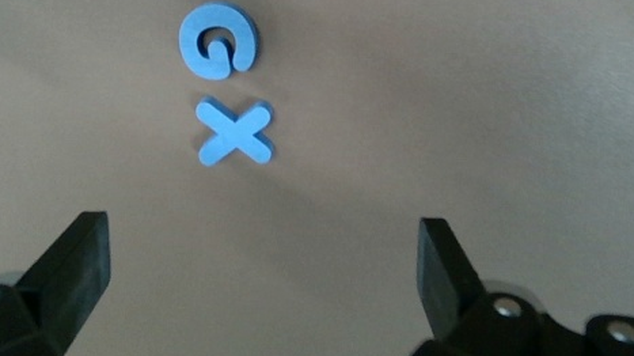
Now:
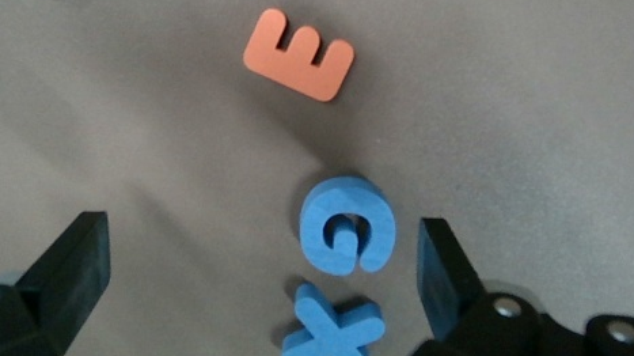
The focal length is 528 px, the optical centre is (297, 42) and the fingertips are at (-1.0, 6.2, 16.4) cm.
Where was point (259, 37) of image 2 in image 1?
out of view
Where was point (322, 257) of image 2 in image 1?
[204, 67]
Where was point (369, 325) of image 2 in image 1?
[258, 114]
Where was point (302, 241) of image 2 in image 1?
[183, 57]
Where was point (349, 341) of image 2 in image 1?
[245, 131]
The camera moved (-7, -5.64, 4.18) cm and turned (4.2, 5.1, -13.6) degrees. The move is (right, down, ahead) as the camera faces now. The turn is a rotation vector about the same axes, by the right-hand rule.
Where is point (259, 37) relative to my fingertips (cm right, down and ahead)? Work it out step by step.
In image 1: out of view, so can't triangulate
Depth ≈ 16.3 cm
Right of the camera = (x − centre x) × depth / focal length = (259 − 297) × 16.3 / 528 = -1.2 cm
Down from the camera = (y − centre y) × depth / focal length = (37 − 42) × 16.3 / 528 = -0.2 cm
From the fingertips = (right, down, depth) − fingertips = (-1.2, -0.2, 16.3) − (-1.0, 6.2, 16.4) = (-0.2, -6.4, -0.1) cm
Between the fingers? no
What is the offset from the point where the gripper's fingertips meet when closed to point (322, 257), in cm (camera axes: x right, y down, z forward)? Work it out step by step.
In image 1: (204, 67)
Lens distortion: small
Corrected for the turn = (204, 67) rotated by (-4.2, -5.1, 13.6) degrees = (146, 78)
Disparity in y = 78 − 257 = -179 px
Pixels from centre = 78 − 42 = 36 px
Depth = (focal length × move down − pixels from centre × move ahead) / disparity = (528 × (-5.64) − 36 × 4.18) / (-179) = (-2977.92 − 150.48) / (-179) = -3128.4 / (-179) = 17.5 cm
Right of the camera = (x − centre x) × depth / focal length = (322 − 297) × 17.5 / 528 = 0.8 cm
Down from the camera = (y − centre y) × depth / focal length = (257 − 42) × 17.5 / 528 = 7.1 cm
From the fingertips = (right, down, depth) − fingertips = (0.8, 7.1, 17.5) − (-1.0, 6.2, 16.4) = (1.8, 0.9, 1.1) cm
Between the fingers? maybe
